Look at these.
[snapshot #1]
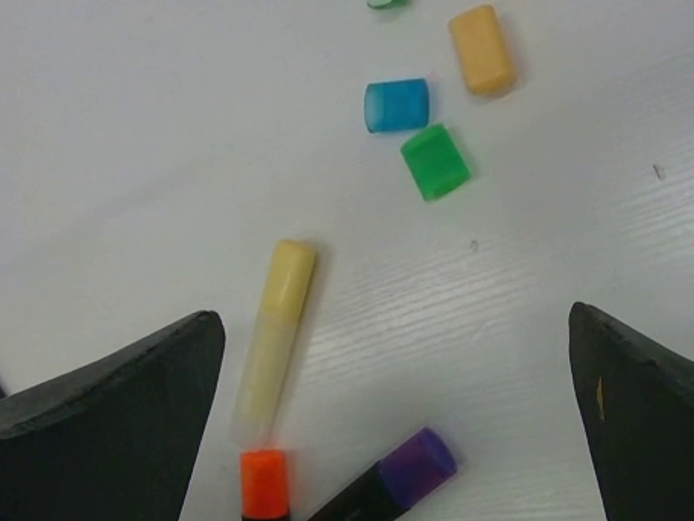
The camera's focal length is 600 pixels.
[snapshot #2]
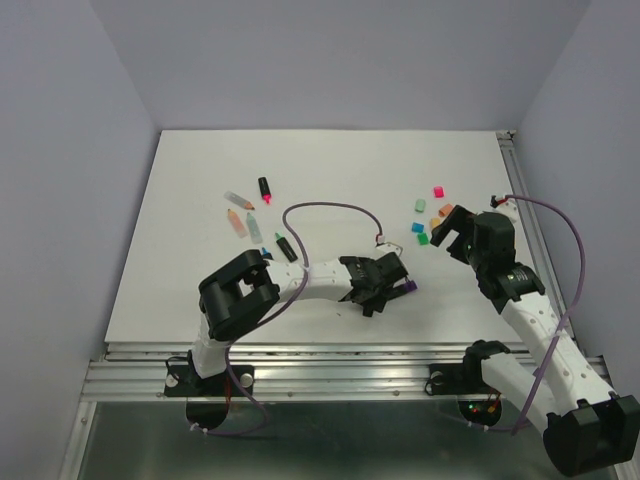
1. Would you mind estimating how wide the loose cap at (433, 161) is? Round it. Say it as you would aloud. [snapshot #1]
Three centimetres.
